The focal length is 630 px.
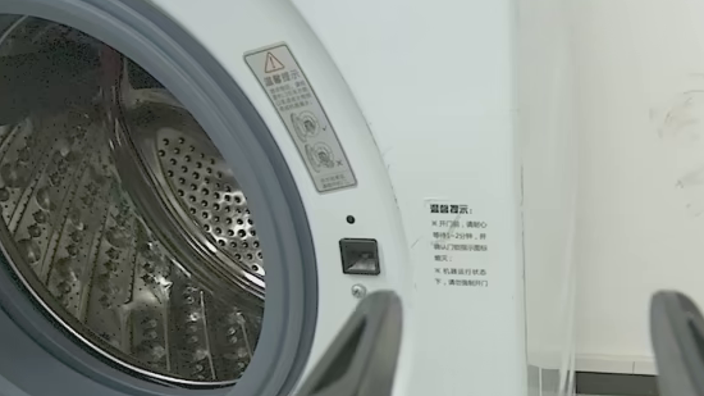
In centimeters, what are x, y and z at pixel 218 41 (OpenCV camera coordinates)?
(-6.8, -8.2, 37.8)

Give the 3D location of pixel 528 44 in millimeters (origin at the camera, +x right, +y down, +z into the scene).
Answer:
(87, -78, 316)

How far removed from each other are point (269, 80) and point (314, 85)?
0.026 metres

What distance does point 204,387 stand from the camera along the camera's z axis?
1.826 feet

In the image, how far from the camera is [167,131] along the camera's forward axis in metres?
0.909

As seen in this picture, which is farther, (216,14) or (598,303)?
(598,303)

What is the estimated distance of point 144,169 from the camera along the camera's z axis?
3.059 feet

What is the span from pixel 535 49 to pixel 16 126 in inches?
23.98

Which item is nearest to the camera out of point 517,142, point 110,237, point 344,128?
point 517,142

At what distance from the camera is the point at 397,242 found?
1.209ft

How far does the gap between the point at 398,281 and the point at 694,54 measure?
65.1 cm

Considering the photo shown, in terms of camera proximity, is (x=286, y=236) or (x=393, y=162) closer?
(x=393, y=162)

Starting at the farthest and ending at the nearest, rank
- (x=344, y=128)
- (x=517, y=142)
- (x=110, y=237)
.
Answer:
1. (x=110, y=237)
2. (x=344, y=128)
3. (x=517, y=142)

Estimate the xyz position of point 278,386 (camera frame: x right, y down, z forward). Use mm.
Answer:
(-49, 125, 436)

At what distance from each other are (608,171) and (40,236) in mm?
712

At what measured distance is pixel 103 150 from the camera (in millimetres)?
894

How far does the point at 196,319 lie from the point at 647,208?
633 millimetres

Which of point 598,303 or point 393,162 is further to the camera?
point 598,303

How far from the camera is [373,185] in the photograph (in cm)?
36.7

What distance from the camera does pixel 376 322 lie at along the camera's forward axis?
100 mm

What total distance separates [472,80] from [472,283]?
0.108 m

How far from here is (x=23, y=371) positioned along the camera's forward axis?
55.5cm

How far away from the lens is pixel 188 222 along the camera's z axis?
36.65 inches
